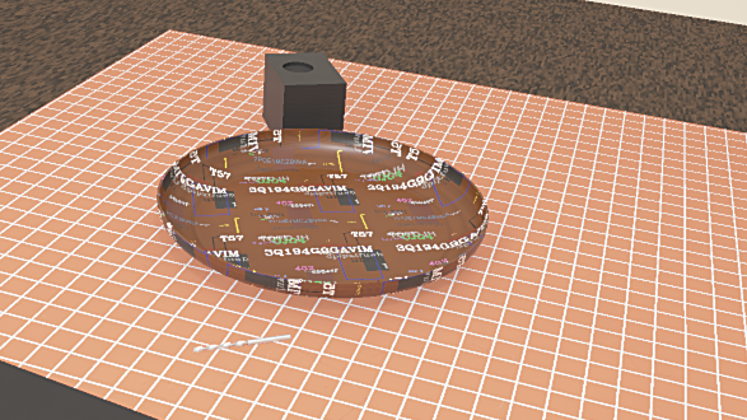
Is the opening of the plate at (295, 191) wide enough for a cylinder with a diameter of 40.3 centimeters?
nope
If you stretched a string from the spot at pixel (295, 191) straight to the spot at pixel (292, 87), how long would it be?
9.0 centimeters
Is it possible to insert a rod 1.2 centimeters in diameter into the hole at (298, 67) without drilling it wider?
yep
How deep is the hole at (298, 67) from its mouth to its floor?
0.3 centimeters
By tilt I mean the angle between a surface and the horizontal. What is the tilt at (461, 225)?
26 degrees
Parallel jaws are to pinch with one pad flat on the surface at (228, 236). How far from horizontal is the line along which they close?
90 degrees
